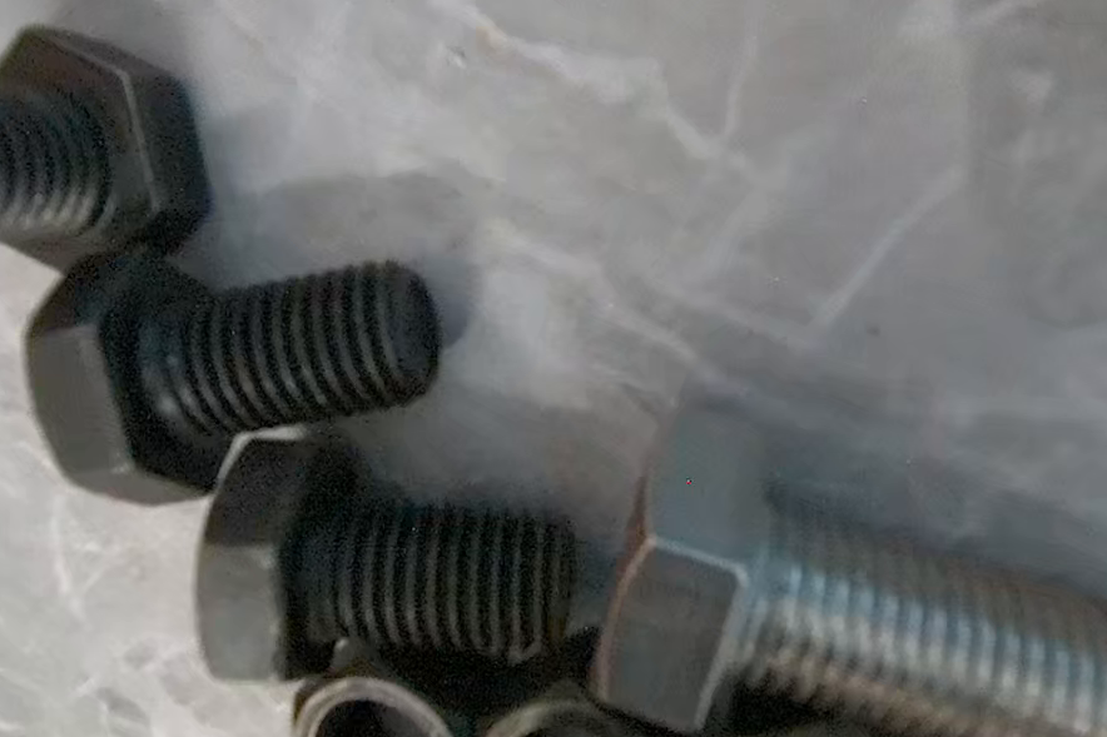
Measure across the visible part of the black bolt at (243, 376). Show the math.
Real size: about 3.5 cm
Endpoints: (28, 376), (433, 376)
Size in the image = 433 - 28 = 405 px
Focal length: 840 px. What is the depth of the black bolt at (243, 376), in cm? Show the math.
Distance = focal length * real size / size in the image = 840 * 3.5 / 405 = 7.3 cm
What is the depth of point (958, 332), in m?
0.077
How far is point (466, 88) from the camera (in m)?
0.082
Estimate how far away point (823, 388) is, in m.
0.081
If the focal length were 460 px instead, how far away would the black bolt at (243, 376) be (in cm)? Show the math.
Distance = focal length * real size / size in the image = 460 * 3.5 / 405 = 4.0 cm
